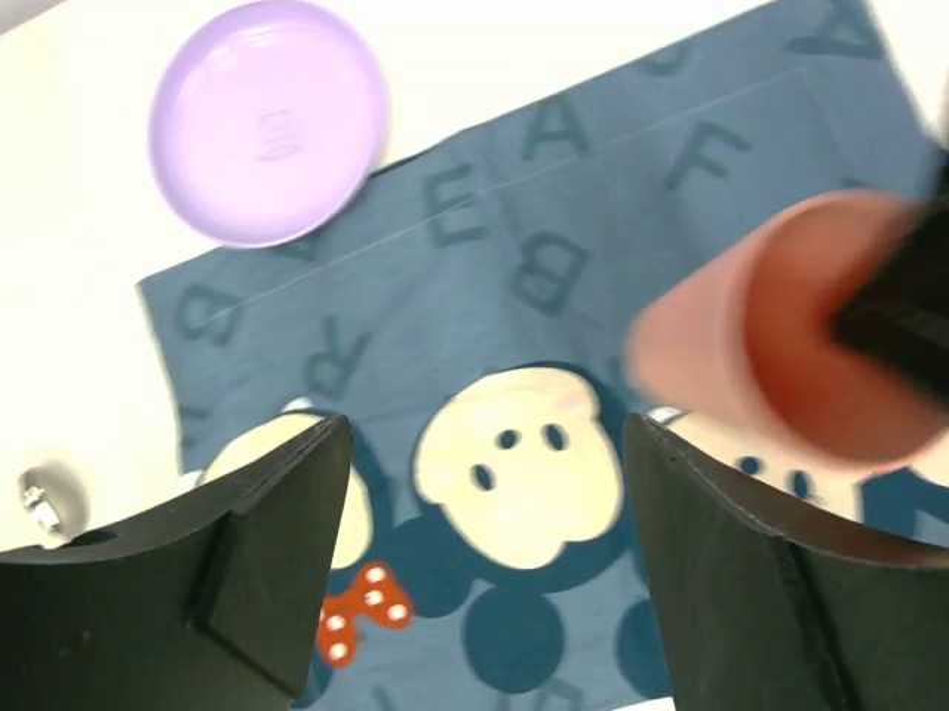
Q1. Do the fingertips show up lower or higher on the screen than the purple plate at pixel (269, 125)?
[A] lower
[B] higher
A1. A

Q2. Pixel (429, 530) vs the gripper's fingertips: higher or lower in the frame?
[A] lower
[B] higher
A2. A

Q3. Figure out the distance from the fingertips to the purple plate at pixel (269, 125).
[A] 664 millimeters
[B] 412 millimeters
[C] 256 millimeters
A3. B

